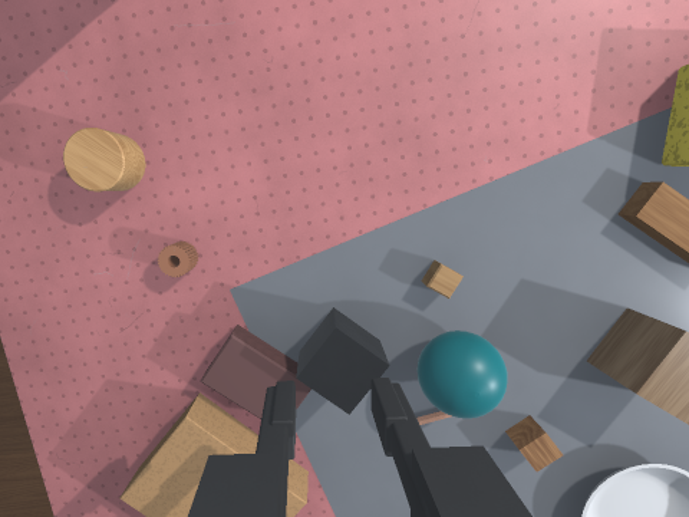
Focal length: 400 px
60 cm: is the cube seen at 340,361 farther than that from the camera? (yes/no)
no

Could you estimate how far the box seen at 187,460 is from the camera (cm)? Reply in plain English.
Depth: 27.6 cm.

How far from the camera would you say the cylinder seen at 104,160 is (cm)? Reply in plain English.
23.8 cm or so.

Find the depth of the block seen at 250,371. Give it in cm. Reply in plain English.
Its depth is about 27.8 cm.

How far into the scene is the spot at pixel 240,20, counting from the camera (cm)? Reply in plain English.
Its depth is about 25.9 cm.

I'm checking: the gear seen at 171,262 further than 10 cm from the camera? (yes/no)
yes

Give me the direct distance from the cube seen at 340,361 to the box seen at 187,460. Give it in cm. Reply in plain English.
Looks like 13.4 cm.

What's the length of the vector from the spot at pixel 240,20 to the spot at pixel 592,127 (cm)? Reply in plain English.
About 24.5 cm, straight-line.

